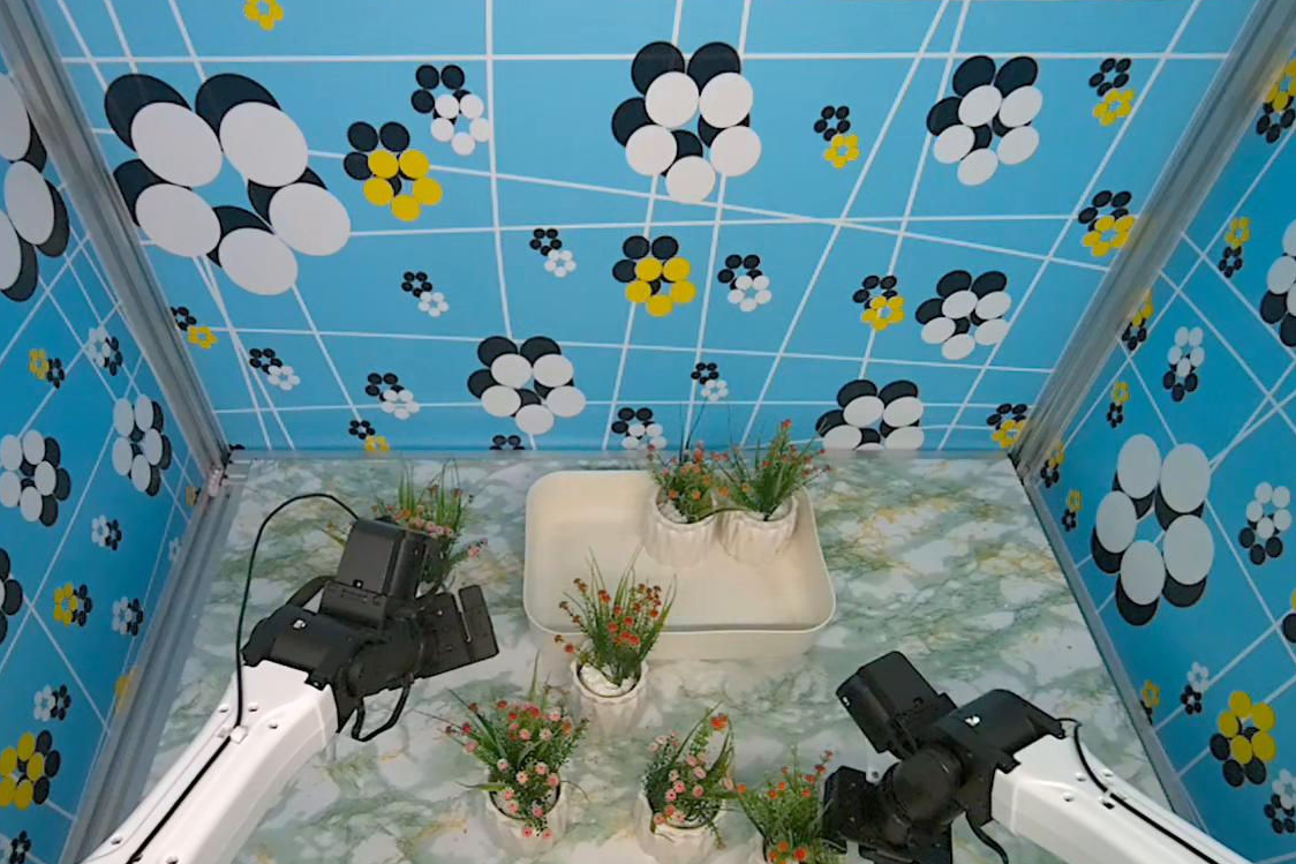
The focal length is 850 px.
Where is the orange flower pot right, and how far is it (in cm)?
(788, 461), 103.1 cm
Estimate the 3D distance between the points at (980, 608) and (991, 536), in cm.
12.3
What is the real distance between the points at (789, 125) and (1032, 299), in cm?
40.5
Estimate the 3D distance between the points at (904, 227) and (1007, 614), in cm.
48.9
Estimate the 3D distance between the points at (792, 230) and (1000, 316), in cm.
31.5
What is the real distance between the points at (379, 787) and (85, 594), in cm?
40.1
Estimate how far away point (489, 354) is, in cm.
114.7
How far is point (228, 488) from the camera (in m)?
1.22
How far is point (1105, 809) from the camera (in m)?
0.51
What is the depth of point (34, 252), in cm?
86.6
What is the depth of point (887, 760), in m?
0.94
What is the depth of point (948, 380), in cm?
116.6
